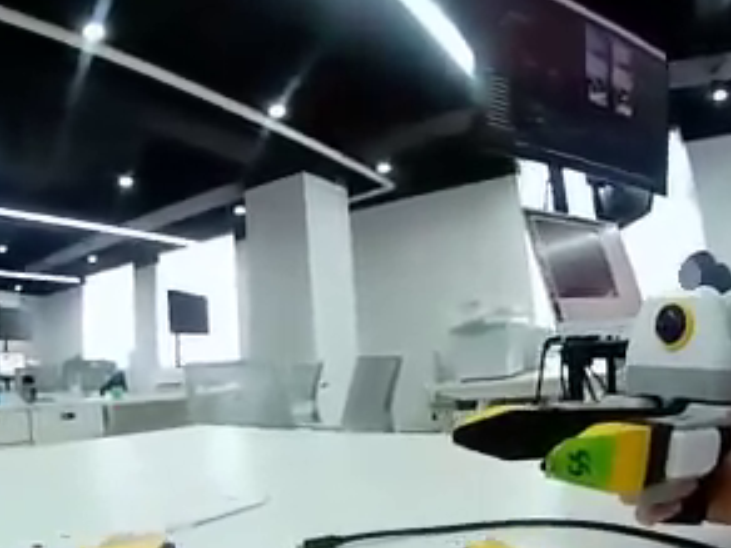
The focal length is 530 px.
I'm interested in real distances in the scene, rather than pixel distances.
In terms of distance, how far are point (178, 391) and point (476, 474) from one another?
260.9 centimetres

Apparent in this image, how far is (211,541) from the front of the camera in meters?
0.378

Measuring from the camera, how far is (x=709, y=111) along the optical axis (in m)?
3.817

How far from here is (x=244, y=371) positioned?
240.9 centimetres

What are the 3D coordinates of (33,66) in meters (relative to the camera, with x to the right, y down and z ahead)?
(-2.114, -1.397, 2.758)

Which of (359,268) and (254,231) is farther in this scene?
(359,268)

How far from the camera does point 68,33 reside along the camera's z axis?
2.121 m

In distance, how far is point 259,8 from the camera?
8.858ft

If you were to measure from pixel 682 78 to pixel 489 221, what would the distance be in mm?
2259

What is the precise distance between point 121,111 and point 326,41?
163.7 centimetres

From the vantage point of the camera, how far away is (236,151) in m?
4.376

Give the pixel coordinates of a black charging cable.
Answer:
[597, 529]

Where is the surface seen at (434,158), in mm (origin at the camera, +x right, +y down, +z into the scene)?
(648, -1063, 4801)

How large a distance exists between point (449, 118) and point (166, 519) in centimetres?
411.4

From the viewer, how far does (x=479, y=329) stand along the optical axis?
2360 mm

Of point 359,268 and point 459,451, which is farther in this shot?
point 359,268

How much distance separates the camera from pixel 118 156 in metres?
4.101

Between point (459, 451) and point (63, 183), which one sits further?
point (63, 183)
